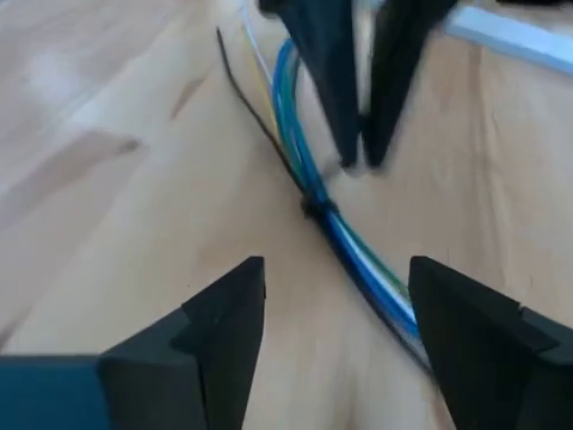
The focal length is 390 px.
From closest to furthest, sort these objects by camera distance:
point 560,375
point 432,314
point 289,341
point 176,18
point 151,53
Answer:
point 560,375 → point 432,314 → point 289,341 → point 151,53 → point 176,18

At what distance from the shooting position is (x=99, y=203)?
16.5cm

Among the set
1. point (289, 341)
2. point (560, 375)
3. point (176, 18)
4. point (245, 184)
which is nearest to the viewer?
point (560, 375)

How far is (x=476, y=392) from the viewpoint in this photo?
0.072 metres

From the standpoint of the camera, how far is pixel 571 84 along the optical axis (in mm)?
301

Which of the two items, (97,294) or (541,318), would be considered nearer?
(541,318)

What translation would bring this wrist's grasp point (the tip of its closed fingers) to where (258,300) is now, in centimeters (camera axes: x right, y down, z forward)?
(-2.2, 0.2, -1.4)

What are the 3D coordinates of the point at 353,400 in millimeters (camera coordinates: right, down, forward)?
(22, 62, 128)

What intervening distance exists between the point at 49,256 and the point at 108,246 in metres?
0.020

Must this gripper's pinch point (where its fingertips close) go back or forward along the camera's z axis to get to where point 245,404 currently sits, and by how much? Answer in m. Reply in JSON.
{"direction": "back", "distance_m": 0.020}

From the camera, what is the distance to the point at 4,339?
4.97 inches

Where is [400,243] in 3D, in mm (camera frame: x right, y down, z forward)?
(52, 13, 174)

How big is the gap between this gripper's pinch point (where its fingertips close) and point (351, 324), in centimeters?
4.4

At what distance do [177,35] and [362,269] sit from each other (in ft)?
0.661

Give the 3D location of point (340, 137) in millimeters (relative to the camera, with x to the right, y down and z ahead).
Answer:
(18, -25, 127)

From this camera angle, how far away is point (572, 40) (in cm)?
34.5

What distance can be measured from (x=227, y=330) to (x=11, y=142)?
0.166m

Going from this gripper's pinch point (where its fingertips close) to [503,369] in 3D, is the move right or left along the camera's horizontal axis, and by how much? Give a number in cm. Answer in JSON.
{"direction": "right", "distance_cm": 2.1}

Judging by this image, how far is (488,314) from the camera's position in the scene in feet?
0.231

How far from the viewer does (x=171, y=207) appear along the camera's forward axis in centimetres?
17.0

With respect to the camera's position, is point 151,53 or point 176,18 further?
point 176,18

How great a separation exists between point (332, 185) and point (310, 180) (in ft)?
0.037

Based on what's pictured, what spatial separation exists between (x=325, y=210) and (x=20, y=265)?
0.393 feet

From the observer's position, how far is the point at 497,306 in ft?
0.243

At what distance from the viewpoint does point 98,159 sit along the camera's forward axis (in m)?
0.181

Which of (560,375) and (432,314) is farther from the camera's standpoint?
(432,314)

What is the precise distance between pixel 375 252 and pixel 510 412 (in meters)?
0.107
